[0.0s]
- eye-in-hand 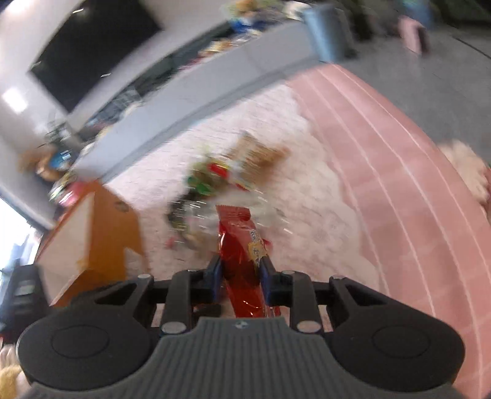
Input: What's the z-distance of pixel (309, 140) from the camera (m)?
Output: 0.316
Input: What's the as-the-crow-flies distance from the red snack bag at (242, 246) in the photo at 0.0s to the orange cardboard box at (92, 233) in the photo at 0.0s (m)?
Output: 0.226
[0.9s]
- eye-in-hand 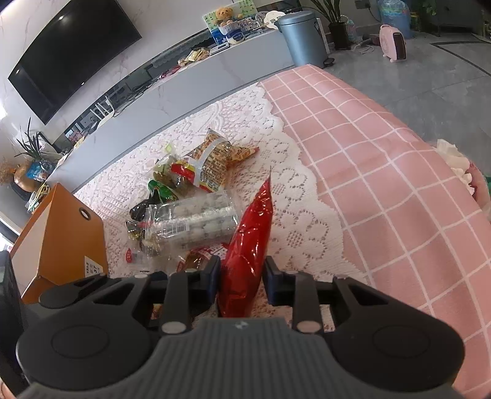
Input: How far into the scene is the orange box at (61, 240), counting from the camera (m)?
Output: 0.225
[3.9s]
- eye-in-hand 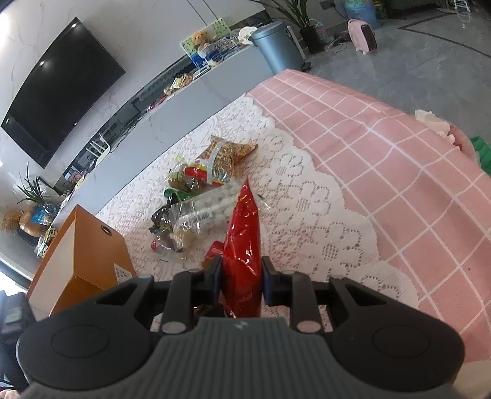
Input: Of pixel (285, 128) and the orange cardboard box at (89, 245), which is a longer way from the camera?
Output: pixel (285, 128)
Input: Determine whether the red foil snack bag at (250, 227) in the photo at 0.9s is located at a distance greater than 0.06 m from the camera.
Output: Yes.
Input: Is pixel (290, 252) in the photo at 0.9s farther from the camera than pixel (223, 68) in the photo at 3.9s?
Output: No.
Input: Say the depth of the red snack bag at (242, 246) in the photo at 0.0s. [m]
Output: 0.144
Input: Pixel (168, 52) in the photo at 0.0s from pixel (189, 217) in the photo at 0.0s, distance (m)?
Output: 1.761
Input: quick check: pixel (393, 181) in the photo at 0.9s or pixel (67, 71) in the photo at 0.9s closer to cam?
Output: pixel (393, 181) in the photo at 0.9s
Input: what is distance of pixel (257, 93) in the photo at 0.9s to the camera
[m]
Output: 0.414
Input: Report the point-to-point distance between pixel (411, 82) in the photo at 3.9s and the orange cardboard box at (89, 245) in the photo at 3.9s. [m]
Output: 1.377
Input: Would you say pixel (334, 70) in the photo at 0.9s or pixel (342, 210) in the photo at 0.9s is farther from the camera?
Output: pixel (334, 70) in the photo at 0.9s
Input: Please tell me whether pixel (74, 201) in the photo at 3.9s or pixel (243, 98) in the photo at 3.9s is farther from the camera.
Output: pixel (74, 201) in the photo at 3.9s
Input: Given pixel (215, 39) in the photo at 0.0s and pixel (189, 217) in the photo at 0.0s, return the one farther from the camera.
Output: pixel (215, 39) in the photo at 0.0s
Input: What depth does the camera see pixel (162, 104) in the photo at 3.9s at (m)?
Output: 1.496
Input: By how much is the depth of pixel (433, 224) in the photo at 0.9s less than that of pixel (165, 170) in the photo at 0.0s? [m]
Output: 0.317
